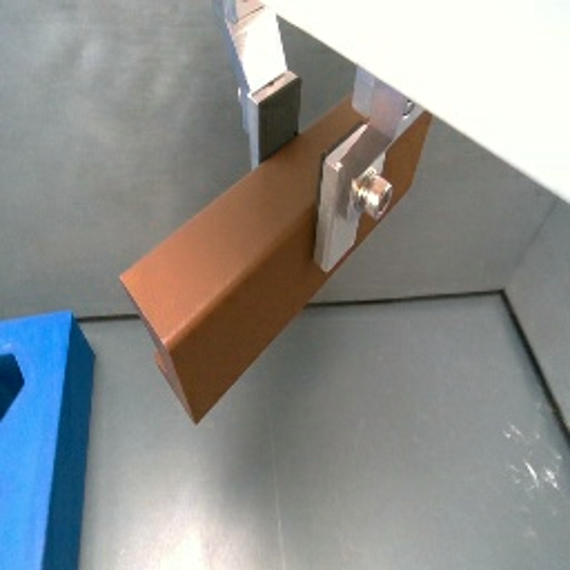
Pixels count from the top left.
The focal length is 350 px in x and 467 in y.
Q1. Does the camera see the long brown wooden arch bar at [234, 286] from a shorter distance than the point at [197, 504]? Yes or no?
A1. yes

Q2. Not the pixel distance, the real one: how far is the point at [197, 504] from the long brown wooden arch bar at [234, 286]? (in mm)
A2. ~183 millimetres

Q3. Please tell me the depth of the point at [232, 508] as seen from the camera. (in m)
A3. The camera is 0.251 metres from the point at [232, 508].

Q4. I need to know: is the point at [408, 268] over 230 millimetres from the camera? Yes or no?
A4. yes

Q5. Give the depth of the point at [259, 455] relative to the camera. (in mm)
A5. Maybe 270 millimetres.

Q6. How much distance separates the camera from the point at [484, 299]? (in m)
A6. Around 0.356 metres.

